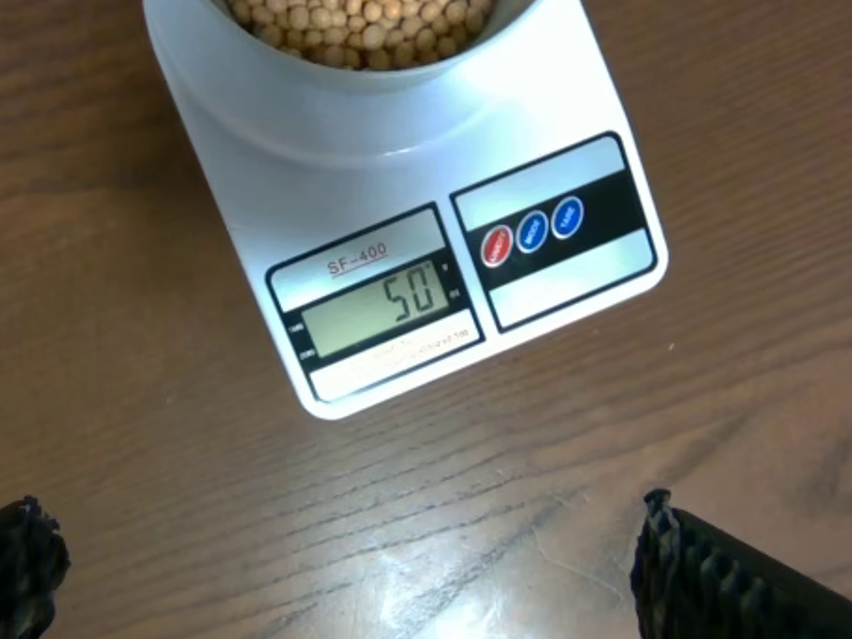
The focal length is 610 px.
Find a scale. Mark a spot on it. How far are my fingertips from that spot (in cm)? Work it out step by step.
Where the fingertips would meet: at (344, 544), depth ≈ 9.5 cm
Scale: at (435, 205), depth ≈ 22.2 cm
Ahead = object depth - fingertip depth = 22.2 - 9.5 = 12.7 cm
Right of the fingertips ≈ 3.2 cm
Down from the fingertips ≈ -7.9 cm
Total distance = √(ahead² + right² + down²) = √(12.7² + 3.2² + (-7.9)²) = 15.3 cm
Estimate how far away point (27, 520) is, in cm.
9.0
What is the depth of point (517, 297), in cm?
22.8
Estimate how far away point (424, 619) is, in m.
0.243
